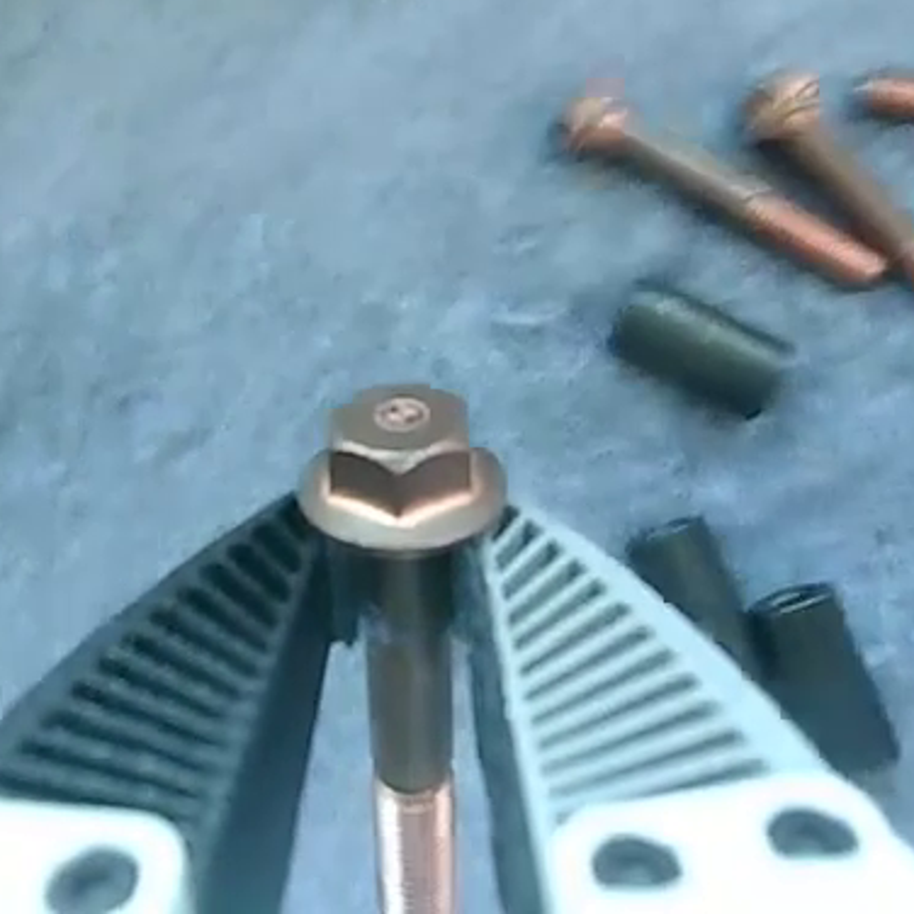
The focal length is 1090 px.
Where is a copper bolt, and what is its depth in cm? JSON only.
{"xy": [601, 125], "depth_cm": 23.3}
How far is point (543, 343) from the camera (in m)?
0.241
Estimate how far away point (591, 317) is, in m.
0.241
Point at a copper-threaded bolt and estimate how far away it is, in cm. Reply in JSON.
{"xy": [783, 110], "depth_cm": 22.7}
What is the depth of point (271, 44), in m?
0.259
